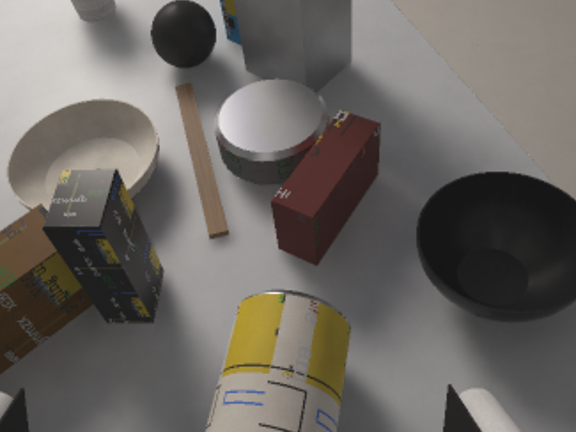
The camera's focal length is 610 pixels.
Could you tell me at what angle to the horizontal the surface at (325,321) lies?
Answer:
40°
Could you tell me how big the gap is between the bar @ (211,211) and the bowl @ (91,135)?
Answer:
26 millimetres
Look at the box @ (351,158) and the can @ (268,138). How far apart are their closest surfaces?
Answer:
11 millimetres
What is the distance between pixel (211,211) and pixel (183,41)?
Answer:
161 millimetres
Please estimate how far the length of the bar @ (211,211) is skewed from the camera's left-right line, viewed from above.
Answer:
75°
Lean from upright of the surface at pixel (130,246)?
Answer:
0°
